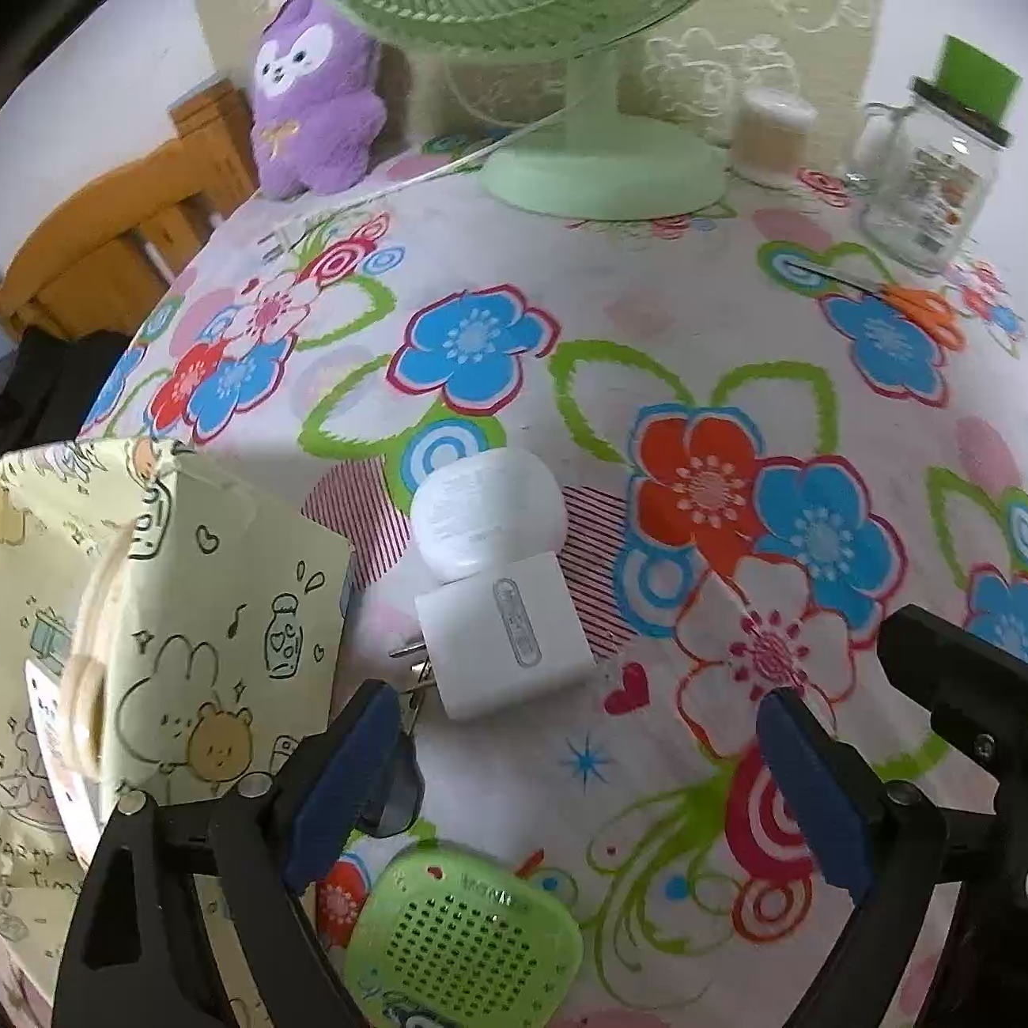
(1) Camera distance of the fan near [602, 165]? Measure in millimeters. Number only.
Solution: 238
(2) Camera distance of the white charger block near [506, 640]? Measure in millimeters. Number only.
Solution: 136
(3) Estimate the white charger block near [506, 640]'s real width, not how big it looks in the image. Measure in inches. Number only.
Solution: 1.7
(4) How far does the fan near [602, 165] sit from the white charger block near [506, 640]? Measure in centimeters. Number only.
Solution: 29.3
